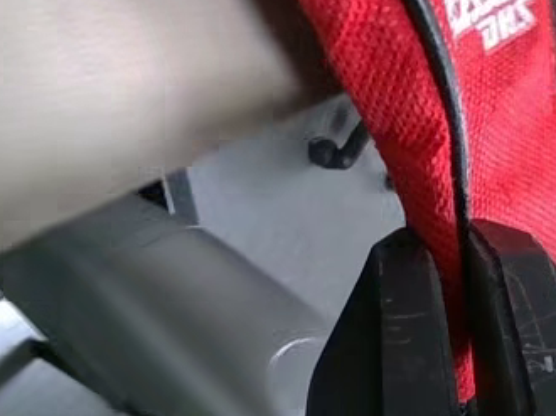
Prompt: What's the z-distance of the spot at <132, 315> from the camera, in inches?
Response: I'd say 12.5 in.

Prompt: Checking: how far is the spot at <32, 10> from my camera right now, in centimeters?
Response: The spot at <32, 10> sits about 7.7 cm away.

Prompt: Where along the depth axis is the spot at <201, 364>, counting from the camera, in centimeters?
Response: About 29.7 cm from the camera.

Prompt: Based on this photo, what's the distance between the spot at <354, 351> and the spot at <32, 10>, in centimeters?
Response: About 5.1 cm, straight-line.

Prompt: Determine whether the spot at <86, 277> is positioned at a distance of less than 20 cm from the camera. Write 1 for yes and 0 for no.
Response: 0

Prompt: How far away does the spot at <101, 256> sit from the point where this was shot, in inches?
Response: It's 13.4 in away.

